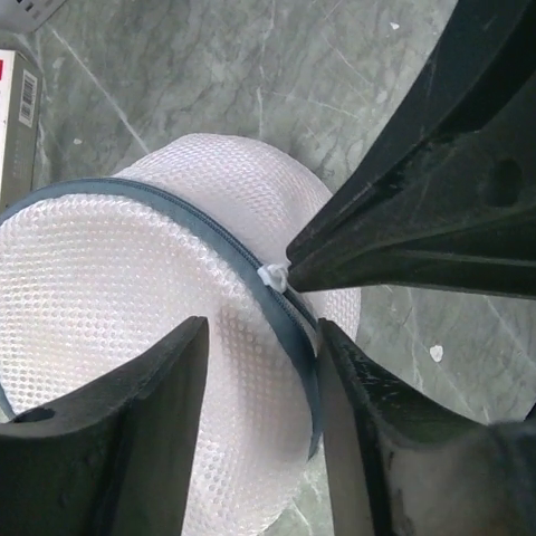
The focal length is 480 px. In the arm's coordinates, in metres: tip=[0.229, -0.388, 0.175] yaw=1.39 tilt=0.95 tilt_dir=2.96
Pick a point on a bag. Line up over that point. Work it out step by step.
Bag: at (99, 279)
Going straight down, the gripper lands at: (261, 327)
Error right in the image: about -0.060 m
Error up in the image: about 0.016 m
Image right, in the arm's axes = (cos(yaw), sin(yaw)) = (cos(1.39), sin(1.39)) = (0.180, 0.984)
Image up, in the arm's axes = (-sin(yaw), cos(yaw)) = (-0.984, 0.180)
Move = error right * image right + error up * image up = -0.060 * (0.180, 0.984) + 0.016 * (-0.984, 0.180) = (-0.027, -0.056) m
New position = tip + move = (0.229, -0.388) + (-0.027, -0.056) = (0.202, -0.444) m
Distance to move = sqrt((-0.027)^2 + (-0.056)^2) = 0.062 m
Lined up before moving (within 0.02 m)? 0.062 >= 0.02, so no
